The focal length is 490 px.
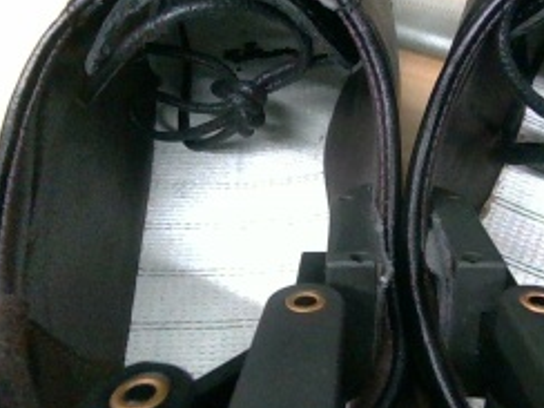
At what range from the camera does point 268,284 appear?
21.4 centimetres

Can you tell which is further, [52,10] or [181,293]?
[52,10]

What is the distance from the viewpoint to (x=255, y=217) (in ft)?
0.742

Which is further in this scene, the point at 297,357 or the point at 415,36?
the point at 415,36

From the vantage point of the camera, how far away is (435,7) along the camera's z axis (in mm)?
228

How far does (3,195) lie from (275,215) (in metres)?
0.122

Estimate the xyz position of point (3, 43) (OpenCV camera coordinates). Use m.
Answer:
(-0.161, -0.098, 0.323)

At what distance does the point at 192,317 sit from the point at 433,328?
0.489 ft

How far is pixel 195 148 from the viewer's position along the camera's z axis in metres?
0.237

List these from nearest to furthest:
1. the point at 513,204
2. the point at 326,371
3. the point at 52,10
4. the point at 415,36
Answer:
the point at 326,371, the point at 513,204, the point at 415,36, the point at 52,10

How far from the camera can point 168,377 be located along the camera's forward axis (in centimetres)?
6.3

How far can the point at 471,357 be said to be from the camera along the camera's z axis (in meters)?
0.078

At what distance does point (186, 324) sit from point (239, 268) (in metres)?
0.032

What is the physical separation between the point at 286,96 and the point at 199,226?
7.3 cm

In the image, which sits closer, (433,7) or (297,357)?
(297,357)

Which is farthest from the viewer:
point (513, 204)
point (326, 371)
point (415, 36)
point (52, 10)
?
point (52, 10)

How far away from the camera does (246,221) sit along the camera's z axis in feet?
0.743

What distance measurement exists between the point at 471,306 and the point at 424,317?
0.033 ft

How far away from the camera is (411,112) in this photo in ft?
0.712

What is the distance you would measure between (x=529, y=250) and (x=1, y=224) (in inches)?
7.02

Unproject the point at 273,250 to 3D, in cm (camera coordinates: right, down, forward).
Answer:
(0.1, 2.1, 21.9)

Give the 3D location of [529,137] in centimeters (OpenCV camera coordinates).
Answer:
(10.9, -2.9, 19.2)

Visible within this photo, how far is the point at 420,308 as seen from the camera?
8.5 cm
